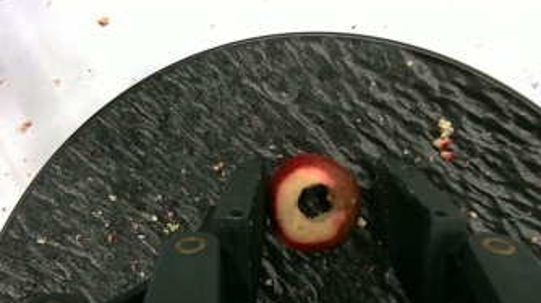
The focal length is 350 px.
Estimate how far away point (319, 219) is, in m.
0.10
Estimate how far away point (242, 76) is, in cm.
11.6
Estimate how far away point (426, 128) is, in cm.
11.1
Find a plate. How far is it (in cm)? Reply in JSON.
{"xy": [451, 88], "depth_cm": 10.8}
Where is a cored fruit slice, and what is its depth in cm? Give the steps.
Position in the image: (315, 201)
Opposite edges: (315, 154), (315, 250)
Size in pixels = 250 - 154 = 96 px
Real size ≈ 2.8 cm
Depth = focal length * real size / size in pixels = 350 * 2.8 / 96 = 10.2 cm
